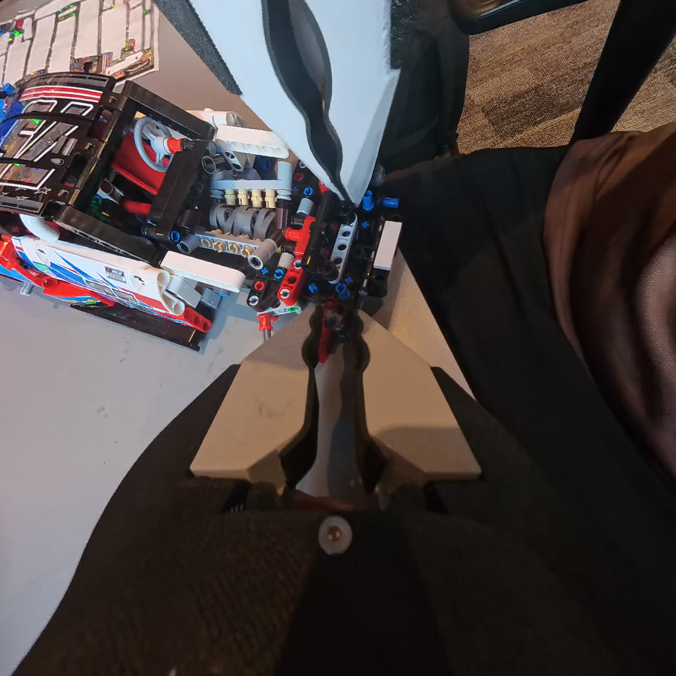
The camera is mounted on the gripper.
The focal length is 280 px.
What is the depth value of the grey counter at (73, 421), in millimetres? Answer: The grey counter at (73, 421) lies at roughly 171 millimetres from the camera.
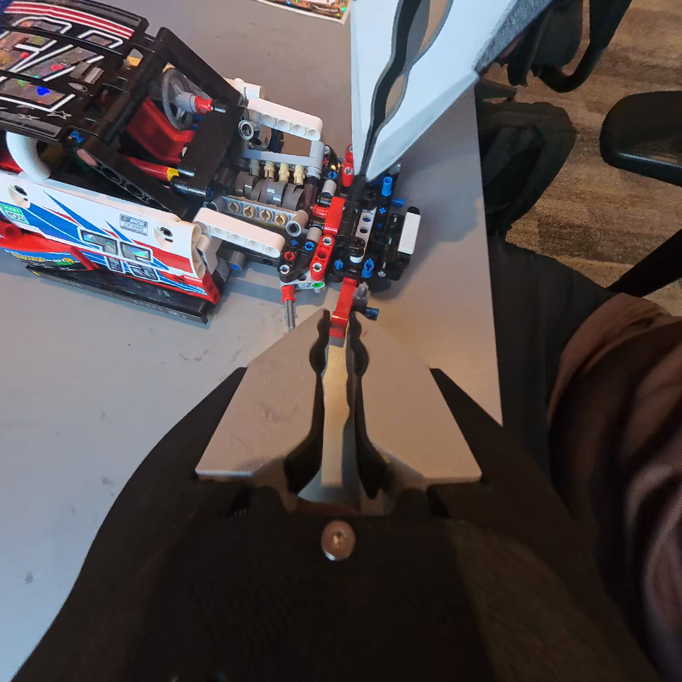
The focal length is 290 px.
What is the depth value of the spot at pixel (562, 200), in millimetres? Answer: The spot at pixel (562, 200) lies at roughly 1088 millimetres from the camera.
